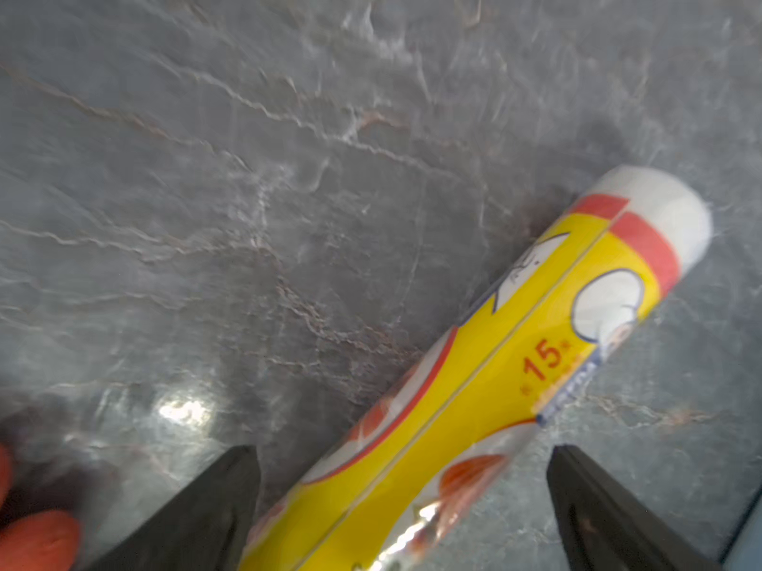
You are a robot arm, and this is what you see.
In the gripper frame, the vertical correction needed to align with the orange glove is 12 mm down.
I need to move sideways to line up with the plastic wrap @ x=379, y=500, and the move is 5 mm left.
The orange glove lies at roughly 88 mm from the camera.
